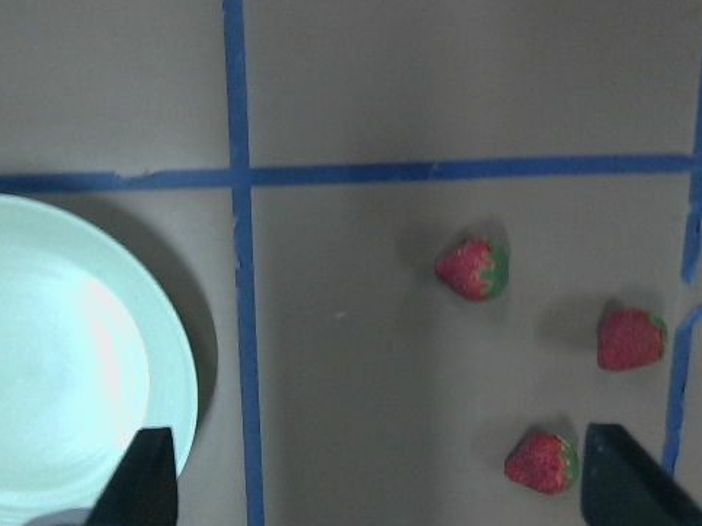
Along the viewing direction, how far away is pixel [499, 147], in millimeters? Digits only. 354
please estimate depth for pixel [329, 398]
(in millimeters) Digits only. 377
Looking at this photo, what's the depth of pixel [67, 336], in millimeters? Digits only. 356
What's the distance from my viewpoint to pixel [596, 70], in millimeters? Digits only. 350
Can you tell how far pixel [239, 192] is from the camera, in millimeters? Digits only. 351
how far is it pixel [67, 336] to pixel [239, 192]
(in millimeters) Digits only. 120
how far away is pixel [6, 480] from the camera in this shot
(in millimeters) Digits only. 367
